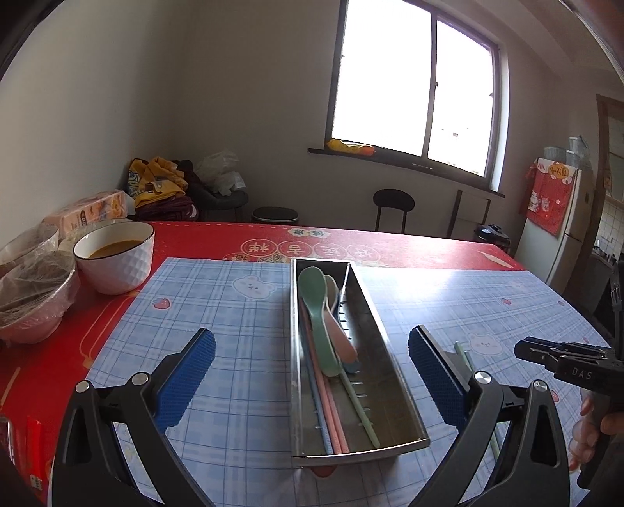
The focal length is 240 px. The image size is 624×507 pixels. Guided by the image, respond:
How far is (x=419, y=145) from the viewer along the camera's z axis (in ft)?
4.43

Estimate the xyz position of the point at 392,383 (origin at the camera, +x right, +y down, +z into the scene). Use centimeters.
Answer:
(7.3, 10.9, 18.2)

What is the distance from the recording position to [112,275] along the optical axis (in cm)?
24.5

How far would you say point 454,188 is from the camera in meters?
1.35

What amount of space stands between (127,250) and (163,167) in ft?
2.35

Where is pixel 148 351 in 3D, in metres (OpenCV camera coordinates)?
(-0.176, 0.100, 0.204)

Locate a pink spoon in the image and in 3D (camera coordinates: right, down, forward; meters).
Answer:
(341, 335), at (0.031, 0.076, 0.230)

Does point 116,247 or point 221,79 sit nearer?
point 116,247

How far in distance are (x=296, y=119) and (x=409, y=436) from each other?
1.30 meters

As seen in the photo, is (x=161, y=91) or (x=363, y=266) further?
(x=161, y=91)

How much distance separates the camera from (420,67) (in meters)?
1.09

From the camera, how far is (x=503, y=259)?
58.6cm

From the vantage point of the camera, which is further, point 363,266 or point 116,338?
point 363,266

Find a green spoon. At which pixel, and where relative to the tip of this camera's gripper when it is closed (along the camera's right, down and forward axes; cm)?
(317,312), offset (0.9, 2.4, 13.2)

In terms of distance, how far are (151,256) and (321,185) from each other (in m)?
1.07

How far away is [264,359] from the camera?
0.23 meters

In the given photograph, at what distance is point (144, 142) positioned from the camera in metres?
0.77

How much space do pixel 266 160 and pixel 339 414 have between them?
121.3 cm

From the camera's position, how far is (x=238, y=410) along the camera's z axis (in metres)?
0.17
